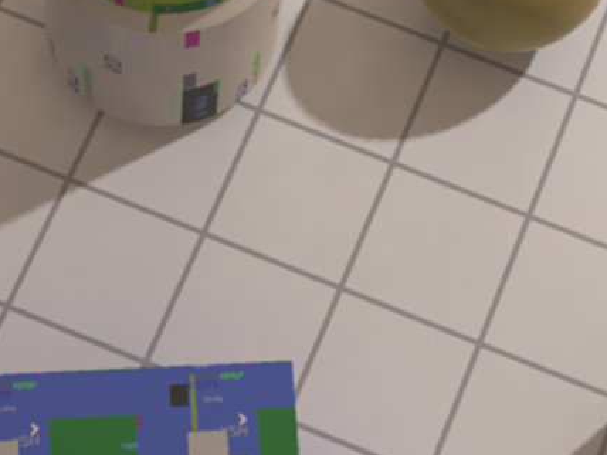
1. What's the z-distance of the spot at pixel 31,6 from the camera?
744 millimeters
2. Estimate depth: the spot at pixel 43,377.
622 millimeters
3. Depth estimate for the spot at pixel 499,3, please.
698 millimeters
